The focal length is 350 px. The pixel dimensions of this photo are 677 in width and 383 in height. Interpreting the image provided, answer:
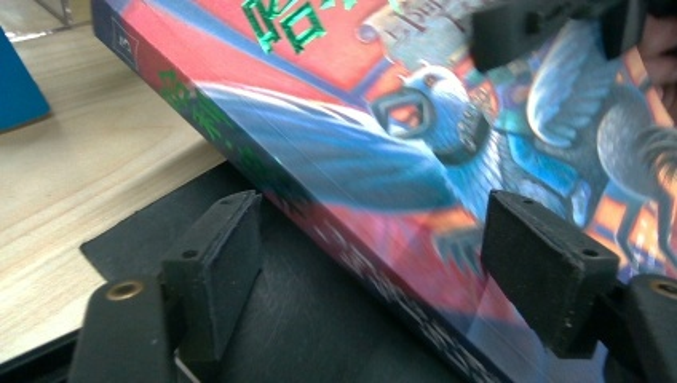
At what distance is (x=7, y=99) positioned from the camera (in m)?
0.129

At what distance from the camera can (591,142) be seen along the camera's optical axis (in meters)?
0.135

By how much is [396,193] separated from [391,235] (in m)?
0.012

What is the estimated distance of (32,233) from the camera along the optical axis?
0.121 meters

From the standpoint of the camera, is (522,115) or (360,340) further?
(522,115)

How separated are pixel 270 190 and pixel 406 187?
3.7 centimetres

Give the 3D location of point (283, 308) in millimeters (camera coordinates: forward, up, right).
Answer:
(98, -33, -16)

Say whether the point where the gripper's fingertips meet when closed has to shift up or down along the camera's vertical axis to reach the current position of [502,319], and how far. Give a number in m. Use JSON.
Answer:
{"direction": "down", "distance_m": 0.025}

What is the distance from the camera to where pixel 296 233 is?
102 millimetres

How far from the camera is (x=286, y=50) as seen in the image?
9.5 cm

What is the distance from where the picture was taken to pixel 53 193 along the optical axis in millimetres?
131

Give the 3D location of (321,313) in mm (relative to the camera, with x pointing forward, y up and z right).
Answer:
(100, -35, -5)

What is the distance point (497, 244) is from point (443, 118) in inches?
1.68

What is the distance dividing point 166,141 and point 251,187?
8.1 centimetres

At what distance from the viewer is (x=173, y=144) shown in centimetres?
16.2

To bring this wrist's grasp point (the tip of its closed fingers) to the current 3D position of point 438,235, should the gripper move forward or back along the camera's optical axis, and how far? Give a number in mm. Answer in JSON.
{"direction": "back", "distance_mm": 22}

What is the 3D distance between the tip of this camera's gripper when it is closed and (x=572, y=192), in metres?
0.071

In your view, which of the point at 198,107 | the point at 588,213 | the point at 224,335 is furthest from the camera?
the point at 588,213

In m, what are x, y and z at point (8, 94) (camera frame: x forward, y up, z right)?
(0.128, 0.036, -0.123)

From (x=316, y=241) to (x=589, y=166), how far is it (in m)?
0.105

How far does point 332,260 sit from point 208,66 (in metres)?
0.064

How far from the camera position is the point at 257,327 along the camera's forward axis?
9.4 centimetres

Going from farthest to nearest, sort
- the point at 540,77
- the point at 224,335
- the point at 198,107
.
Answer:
the point at 540,77, the point at 198,107, the point at 224,335

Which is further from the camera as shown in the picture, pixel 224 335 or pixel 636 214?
pixel 636 214

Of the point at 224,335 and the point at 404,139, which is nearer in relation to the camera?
the point at 224,335

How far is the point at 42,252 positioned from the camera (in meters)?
0.119

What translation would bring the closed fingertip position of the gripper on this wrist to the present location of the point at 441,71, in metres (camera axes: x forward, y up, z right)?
(0.005, 0.049, 0.026)
